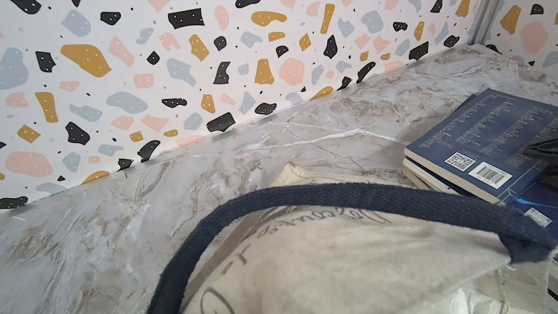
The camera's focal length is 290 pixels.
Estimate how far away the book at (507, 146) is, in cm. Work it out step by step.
Physical size ≈ 14.0 cm
Opposite edges: (464, 102), (536, 176)
Apparent size = √((536 − 464)² + (176 − 102)²) = 103 px
Distance from the camera = focal length × physical size / apparent size = 290 × 14.0 / 103 = 39.4 cm
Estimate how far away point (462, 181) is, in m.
0.35
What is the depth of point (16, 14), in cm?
36.5
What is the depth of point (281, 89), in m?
0.60
